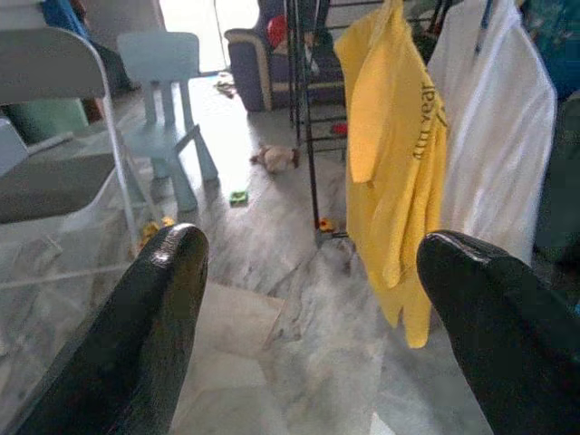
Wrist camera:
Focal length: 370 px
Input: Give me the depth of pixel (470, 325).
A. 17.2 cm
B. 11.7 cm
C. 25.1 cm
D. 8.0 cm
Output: D. 8.0 cm
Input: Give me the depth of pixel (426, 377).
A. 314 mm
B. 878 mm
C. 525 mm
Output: B. 878 mm
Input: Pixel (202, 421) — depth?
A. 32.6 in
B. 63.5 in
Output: A. 32.6 in
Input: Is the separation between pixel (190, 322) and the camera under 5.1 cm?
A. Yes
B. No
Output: B. No
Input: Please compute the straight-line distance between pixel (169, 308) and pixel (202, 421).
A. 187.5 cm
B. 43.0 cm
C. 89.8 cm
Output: C. 89.8 cm
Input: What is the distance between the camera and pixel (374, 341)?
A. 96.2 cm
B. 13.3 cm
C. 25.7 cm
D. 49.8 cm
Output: A. 96.2 cm
